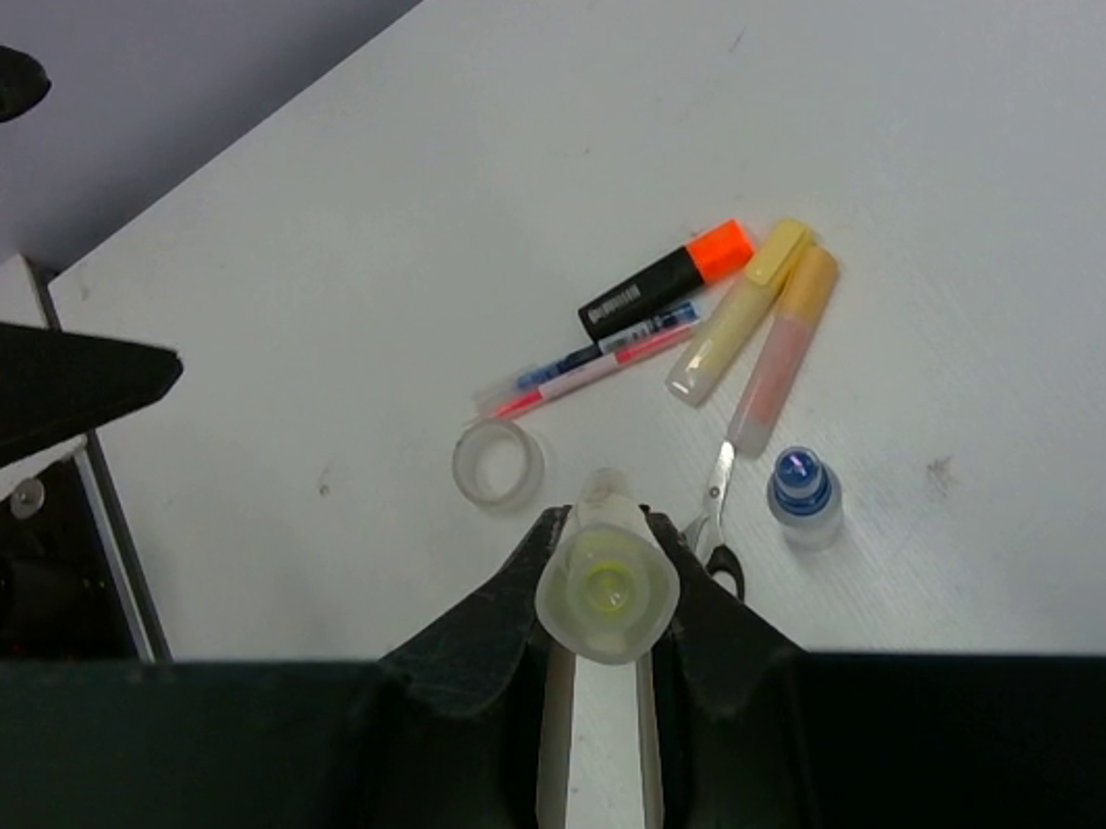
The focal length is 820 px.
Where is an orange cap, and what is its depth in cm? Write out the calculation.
Location: (724, 250)
Edge pixels: (694, 264), (748, 237)
Apparent span = sqrt((748 - 694)^2 + (264 - 237)^2) = 60 px
Physical span: about 3.3 cm
Depth = focal length * physical span / apparent span = 820 * 3.3 / 60 = 45.1 cm
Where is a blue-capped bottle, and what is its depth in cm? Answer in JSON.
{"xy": [803, 485], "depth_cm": 30.3}
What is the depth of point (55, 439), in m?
0.18
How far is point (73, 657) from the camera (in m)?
0.50
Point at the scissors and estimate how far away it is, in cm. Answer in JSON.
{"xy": [705, 526], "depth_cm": 43.7}
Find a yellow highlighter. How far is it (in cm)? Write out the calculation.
Location: (747, 302)
Edge pixels: (680, 395), (802, 225)
Apparent span = sqrt((802 - 680)^2 + (395 - 225)^2) = 209 px
Physical span: about 11.5 cm
Depth = focal length * physical span / apparent span = 820 * 11.5 / 209 = 45.1 cm
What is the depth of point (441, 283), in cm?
52.3
